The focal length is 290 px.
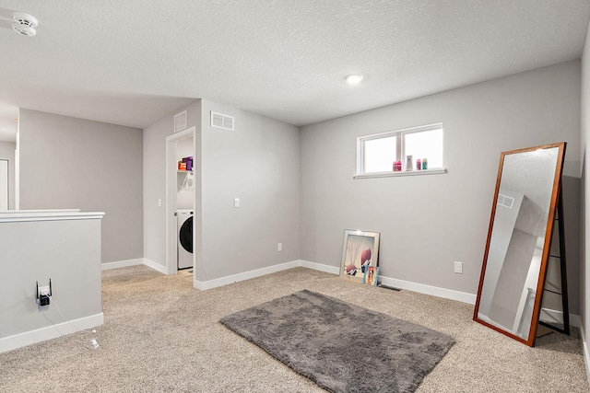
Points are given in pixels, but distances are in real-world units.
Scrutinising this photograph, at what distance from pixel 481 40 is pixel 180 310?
3.63 meters

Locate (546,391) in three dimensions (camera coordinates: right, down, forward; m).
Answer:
(1.47, 1.15, 1.69)

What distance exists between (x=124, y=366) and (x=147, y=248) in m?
3.44

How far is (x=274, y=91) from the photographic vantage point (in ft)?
11.1

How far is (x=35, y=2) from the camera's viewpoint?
5.94ft

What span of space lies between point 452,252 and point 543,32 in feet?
7.17

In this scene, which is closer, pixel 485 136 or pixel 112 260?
pixel 485 136

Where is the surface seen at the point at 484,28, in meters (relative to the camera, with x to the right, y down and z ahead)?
(1.39, -1.23, 2.12)

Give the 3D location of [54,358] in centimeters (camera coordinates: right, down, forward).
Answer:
(-172, 116, 206)

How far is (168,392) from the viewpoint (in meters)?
1.69

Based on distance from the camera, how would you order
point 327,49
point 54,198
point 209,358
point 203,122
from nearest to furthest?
1. point 209,358
2. point 327,49
3. point 203,122
4. point 54,198

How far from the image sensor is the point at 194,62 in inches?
104

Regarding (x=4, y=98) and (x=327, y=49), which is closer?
(x=327, y=49)

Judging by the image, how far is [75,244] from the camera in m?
2.50

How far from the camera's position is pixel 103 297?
3.34 m

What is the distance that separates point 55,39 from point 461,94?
12.6 feet

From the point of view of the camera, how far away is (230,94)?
137 inches

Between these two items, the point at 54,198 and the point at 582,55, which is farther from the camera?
the point at 54,198

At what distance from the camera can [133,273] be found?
4.43 meters

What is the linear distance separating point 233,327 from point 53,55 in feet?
9.23

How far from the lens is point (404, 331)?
2430mm

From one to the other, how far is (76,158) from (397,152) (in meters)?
4.82

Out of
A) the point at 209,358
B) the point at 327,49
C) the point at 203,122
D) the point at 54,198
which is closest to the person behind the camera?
the point at 209,358
